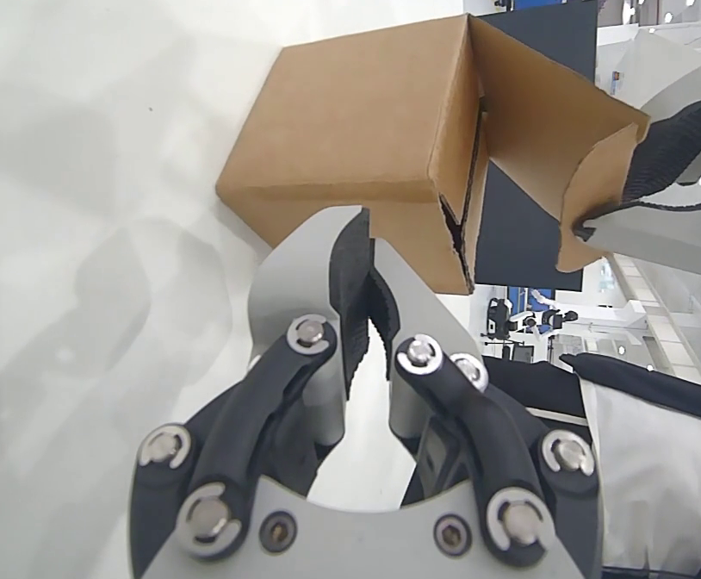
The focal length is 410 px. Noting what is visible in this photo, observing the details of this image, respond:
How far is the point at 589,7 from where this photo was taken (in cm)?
85.8

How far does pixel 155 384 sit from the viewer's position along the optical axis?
13.8 cm

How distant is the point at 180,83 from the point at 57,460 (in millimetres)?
118

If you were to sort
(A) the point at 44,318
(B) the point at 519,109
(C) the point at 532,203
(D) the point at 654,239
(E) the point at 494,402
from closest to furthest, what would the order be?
(E) the point at 494,402, (A) the point at 44,318, (D) the point at 654,239, (B) the point at 519,109, (C) the point at 532,203

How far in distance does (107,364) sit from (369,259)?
0.081 meters

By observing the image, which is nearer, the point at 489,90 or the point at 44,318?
the point at 44,318

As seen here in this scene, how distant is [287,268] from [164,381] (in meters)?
0.075

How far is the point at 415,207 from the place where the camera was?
0.433ft

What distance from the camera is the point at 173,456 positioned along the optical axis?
0.074m

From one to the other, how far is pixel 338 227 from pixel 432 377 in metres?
0.042

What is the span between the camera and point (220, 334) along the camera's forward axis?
0.163 meters

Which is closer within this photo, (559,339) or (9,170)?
(9,170)

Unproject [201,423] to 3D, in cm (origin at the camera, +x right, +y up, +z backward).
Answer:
(-2.8, -2.5, -8.1)

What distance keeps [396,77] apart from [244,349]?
0.123m

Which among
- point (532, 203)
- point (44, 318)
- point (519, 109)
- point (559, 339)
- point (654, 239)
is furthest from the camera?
point (559, 339)

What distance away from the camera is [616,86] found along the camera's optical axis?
38.71 inches

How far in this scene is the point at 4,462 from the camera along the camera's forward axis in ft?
0.326

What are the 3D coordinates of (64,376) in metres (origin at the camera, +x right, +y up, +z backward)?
(-0.075, -0.023, -0.111)

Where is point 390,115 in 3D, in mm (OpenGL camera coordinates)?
(14, 60, -137)

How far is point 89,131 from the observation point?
0.109m

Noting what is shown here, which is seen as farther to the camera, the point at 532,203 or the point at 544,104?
the point at 532,203

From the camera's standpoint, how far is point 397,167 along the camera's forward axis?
0.418 feet

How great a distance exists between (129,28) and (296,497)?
13.3 centimetres
